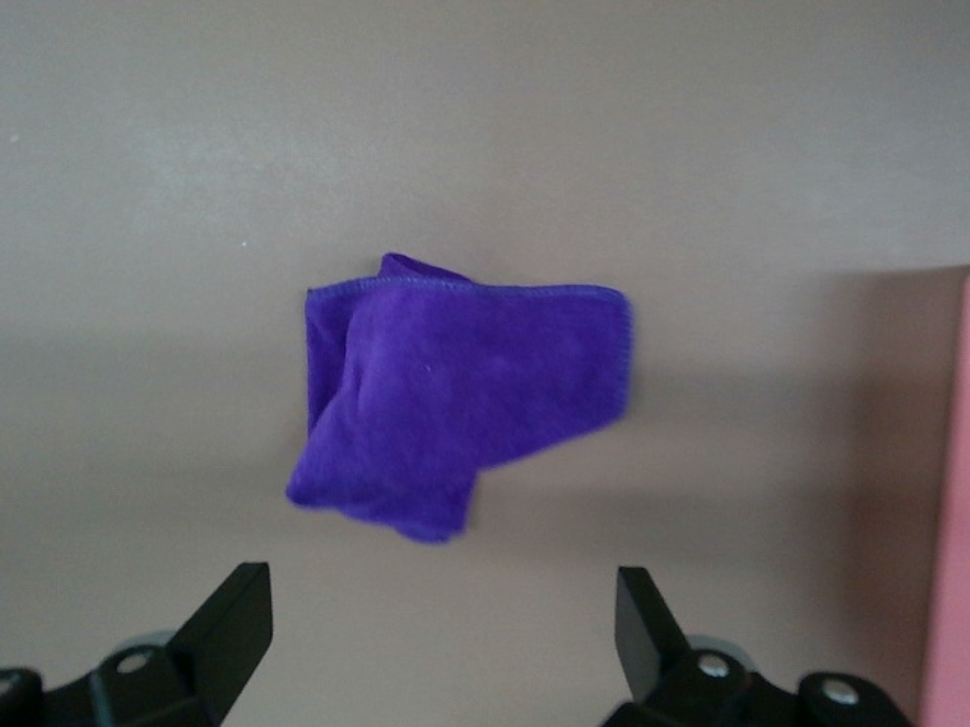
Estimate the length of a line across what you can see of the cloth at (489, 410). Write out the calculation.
True span ≈ 15.6 cm
Edge pixels: (308, 381), (599, 428)
Span in the image = √((599 − 308)² + (428 − 381)²) = 295 px
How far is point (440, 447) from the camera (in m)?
0.286
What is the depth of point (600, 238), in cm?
29.9
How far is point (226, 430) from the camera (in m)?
0.322
